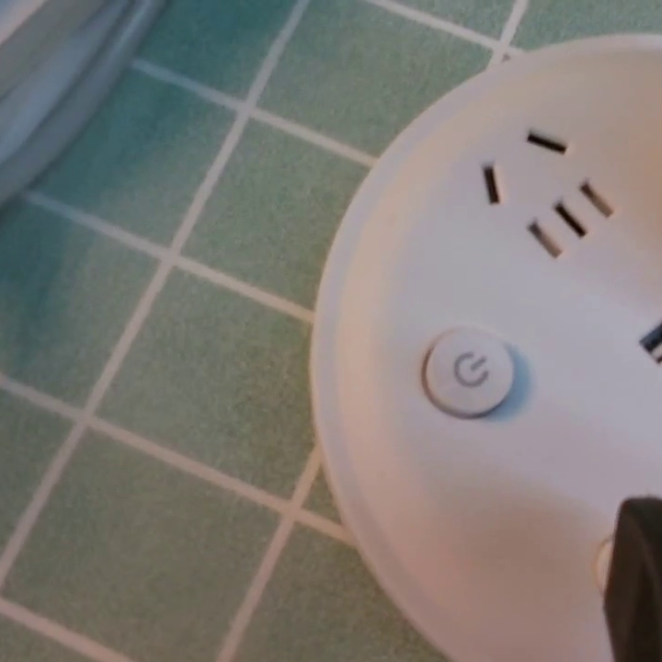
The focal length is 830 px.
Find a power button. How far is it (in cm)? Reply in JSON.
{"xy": [470, 361], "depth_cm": 14.1}
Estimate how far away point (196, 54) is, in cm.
18.9
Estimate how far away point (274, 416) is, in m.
0.170
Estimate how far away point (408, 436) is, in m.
0.140
